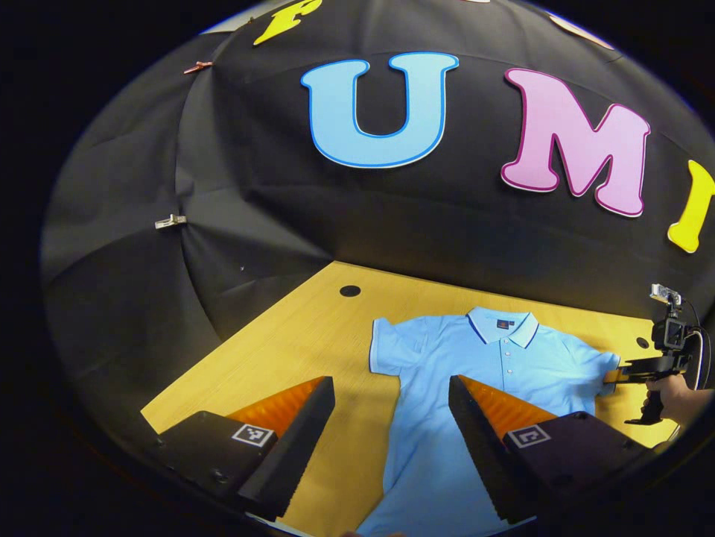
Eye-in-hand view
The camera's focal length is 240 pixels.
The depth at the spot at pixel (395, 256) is 0.607 m.
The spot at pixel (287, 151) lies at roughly 0.521 m from the camera.
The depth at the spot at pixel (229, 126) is 0.522 m.
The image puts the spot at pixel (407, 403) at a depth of 0.289 m.
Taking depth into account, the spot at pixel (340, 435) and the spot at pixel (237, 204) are 0.700 m apart.
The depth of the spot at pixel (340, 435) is 0.249 m.
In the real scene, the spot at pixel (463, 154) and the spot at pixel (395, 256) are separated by 0.334 m, point to point.
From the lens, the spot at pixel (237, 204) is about 0.640 m away.
